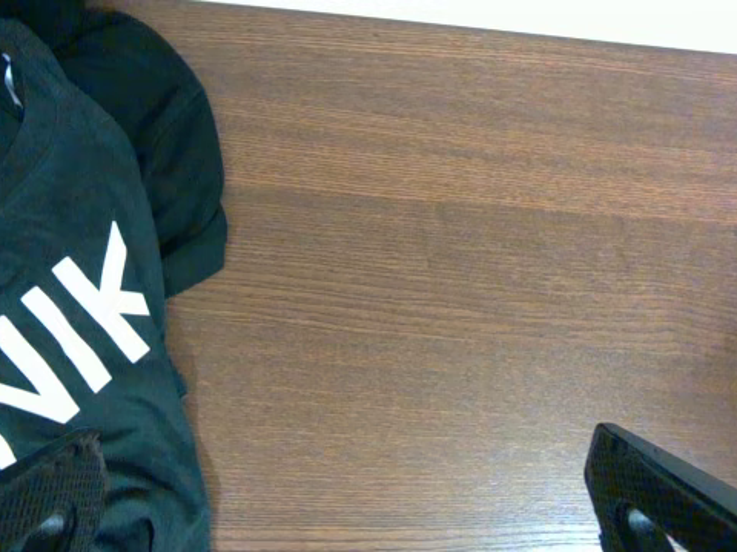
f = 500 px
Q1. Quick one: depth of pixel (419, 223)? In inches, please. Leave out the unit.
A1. 15.2

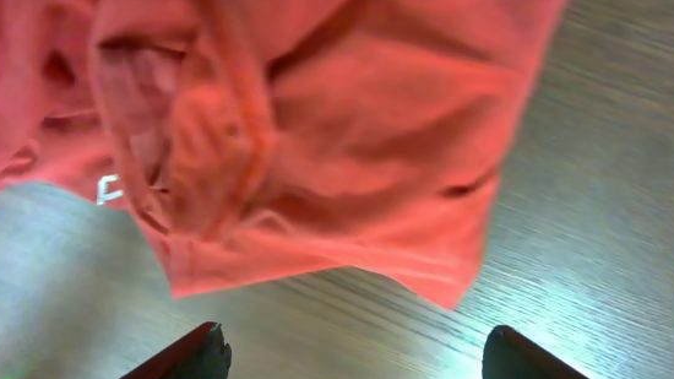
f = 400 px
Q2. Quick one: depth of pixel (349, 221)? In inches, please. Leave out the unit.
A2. 9.0

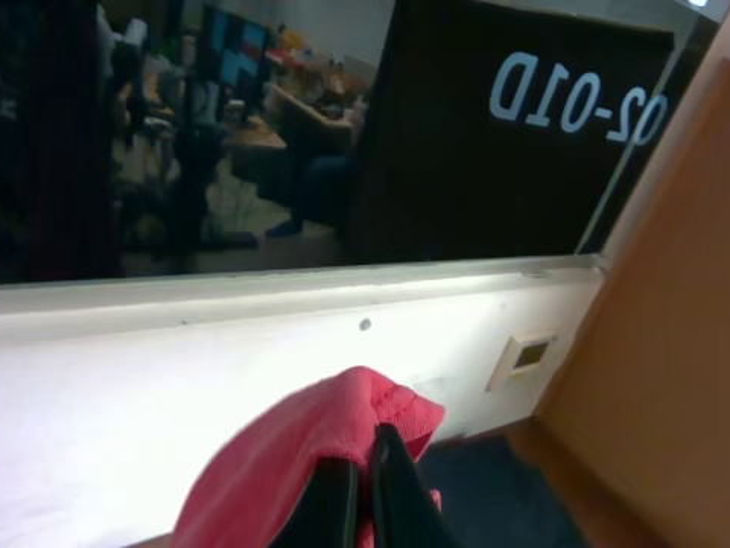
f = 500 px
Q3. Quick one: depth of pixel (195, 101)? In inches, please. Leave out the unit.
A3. 18.6

